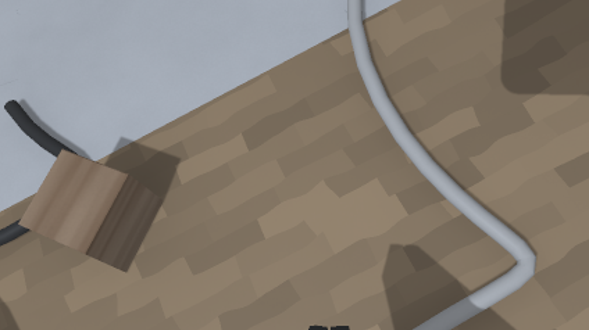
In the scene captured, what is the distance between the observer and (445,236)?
0.637 ft

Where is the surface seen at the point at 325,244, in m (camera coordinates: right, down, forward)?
(0.010, 0.027, 0.202)

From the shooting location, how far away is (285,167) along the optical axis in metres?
0.216

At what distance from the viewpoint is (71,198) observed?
19.8 cm

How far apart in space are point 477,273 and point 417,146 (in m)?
0.045

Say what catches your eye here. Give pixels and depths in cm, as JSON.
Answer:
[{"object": "cube", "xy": [92, 210], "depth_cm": 19.4}]

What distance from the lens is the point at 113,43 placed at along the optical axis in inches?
10.09

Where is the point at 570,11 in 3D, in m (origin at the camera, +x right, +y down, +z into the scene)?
(0.099, -0.055, 0.214)

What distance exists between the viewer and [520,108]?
205 millimetres

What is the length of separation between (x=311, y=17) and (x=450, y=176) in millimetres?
86

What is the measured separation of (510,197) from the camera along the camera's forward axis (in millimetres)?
194

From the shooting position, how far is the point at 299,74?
0.229 meters

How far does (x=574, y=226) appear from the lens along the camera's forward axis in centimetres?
18.6
